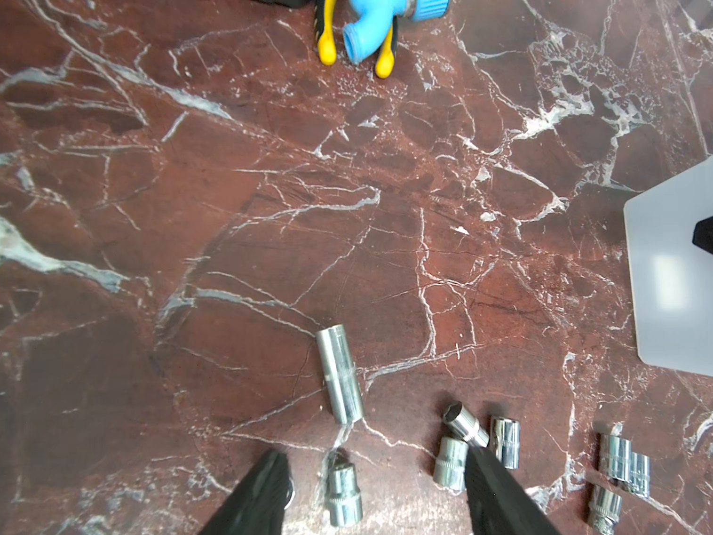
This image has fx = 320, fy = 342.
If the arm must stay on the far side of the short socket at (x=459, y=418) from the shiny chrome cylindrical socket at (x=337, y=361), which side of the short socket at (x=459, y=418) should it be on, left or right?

Right.

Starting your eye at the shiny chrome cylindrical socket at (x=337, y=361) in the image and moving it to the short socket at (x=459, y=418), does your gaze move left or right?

Right.

